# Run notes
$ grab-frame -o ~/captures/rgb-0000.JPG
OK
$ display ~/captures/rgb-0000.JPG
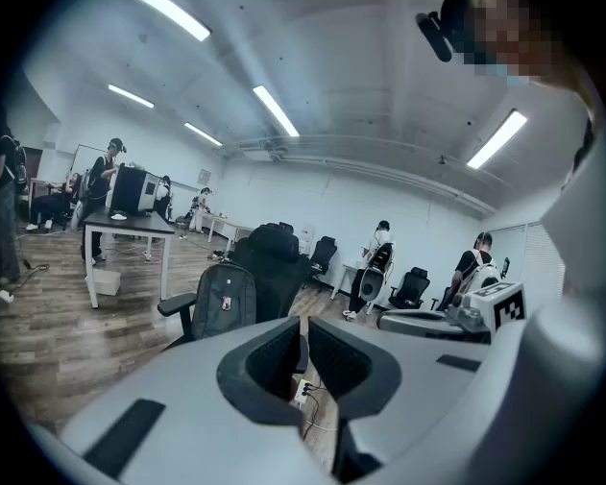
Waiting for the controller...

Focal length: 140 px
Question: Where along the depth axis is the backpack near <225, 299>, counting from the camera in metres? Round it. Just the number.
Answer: 0.7

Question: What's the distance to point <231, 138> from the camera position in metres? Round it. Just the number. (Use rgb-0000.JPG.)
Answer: 4.0

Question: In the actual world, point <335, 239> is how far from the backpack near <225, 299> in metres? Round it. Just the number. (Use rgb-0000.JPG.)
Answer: 2.9

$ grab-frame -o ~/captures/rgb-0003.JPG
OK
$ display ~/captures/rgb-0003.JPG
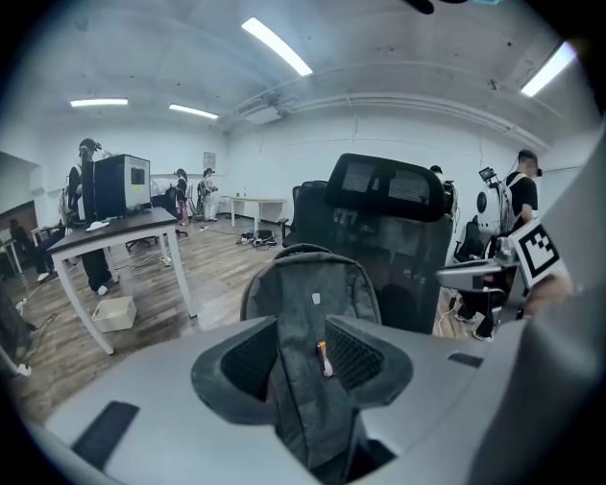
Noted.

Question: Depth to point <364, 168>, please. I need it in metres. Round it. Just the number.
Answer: 0.4

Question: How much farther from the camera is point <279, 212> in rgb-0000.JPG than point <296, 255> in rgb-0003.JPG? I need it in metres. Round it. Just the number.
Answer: 3.7

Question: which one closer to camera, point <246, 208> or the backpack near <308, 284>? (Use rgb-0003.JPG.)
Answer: backpack near <308, 284>

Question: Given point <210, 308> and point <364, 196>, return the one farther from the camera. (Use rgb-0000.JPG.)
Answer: point <364, 196>

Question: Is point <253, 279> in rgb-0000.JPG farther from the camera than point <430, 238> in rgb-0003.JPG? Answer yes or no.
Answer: yes

